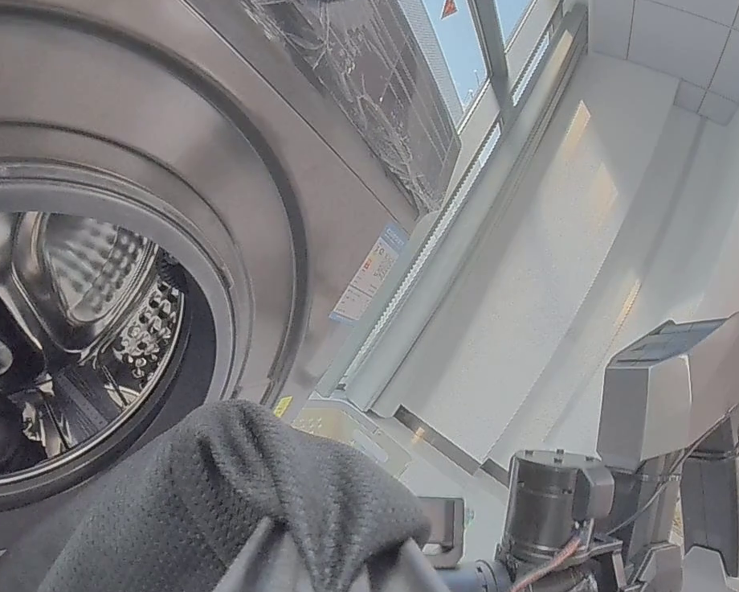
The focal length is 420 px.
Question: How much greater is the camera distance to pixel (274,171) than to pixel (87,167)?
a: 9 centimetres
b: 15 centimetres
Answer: a

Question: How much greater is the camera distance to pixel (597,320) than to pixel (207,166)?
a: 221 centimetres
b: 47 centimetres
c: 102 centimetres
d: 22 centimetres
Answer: a

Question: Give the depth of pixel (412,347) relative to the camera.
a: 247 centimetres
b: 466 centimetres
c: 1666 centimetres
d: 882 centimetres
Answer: a

